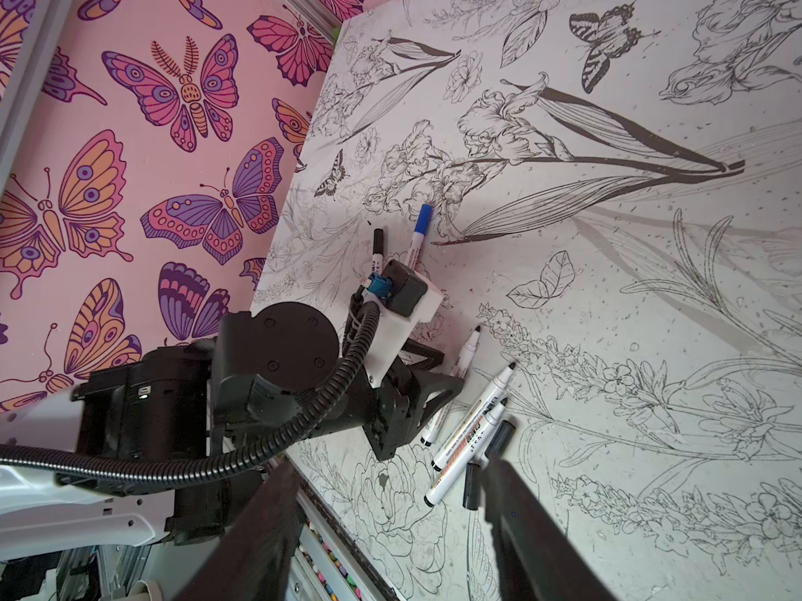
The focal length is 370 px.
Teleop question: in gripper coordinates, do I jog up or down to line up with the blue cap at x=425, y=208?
Down.
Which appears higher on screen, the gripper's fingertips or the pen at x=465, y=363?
The pen at x=465, y=363.
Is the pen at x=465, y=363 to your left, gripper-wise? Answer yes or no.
No.
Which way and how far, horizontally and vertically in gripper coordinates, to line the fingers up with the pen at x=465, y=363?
Right 3.2 inches; down 6.1 inches.
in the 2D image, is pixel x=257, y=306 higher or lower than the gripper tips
Higher.
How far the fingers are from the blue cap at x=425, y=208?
14.9 inches.
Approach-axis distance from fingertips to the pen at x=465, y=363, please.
9.1 inches.
